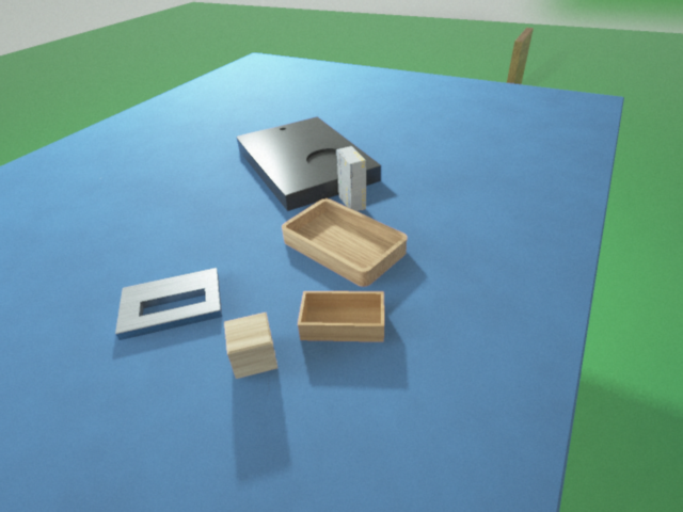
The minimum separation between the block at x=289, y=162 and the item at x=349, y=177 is 5 millimeters.
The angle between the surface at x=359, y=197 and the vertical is 0 degrees.
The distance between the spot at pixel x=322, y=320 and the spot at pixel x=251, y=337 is 72 millimeters.
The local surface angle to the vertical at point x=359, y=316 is 90 degrees.
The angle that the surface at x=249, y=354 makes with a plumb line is 1 degree.
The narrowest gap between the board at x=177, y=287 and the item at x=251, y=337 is 38 millimeters.
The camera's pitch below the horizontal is 40 degrees.
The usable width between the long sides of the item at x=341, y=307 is 34 millimeters.
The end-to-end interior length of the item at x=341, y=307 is 65 millimeters.
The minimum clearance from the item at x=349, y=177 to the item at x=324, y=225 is 16 millimeters.
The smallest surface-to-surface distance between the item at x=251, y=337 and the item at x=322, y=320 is 22 millimeters.
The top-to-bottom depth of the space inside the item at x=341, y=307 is 18 millimeters.
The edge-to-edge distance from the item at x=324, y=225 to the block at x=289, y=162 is 27 millimeters.
